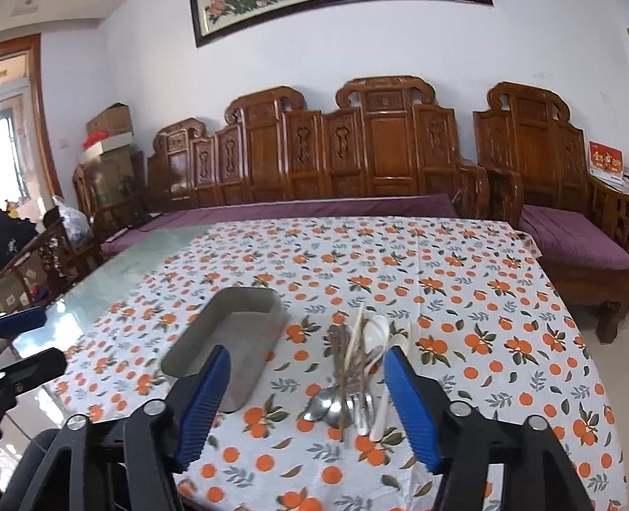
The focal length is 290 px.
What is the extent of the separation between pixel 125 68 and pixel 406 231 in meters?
2.577

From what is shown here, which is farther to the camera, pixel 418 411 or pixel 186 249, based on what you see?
pixel 186 249

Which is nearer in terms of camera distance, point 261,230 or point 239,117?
point 261,230

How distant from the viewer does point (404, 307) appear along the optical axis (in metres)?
0.459

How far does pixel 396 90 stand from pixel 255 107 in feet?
2.676

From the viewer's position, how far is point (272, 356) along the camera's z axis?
15.69 inches

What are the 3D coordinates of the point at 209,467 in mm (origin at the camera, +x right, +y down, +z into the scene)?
(-117, 234, 239)

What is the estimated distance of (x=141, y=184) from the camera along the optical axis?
1.938 meters

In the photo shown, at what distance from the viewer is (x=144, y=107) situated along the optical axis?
1.777 metres

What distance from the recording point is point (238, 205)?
5.624 ft

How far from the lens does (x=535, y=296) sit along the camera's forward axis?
0.417 m

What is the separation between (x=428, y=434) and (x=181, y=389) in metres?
0.077

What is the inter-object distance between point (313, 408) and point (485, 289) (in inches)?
14.94

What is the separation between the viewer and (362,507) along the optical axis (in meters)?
0.188

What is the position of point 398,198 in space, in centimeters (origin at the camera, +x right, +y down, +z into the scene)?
(41.8, -28.7, 136.5)

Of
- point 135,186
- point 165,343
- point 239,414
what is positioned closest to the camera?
point 239,414

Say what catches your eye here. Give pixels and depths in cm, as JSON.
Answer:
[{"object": "empty metal tray", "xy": [235, 338], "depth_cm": 44.1}]

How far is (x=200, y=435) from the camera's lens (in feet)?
0.225
